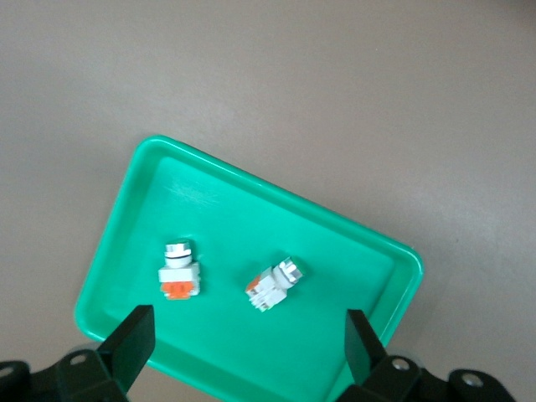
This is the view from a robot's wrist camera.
Quick one: gripper-relative move to the tray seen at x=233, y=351, all three components? [m] No need to be exact.
Answer: 0.04 meters to the left, 0.14 meters down, 0.22 meters forward
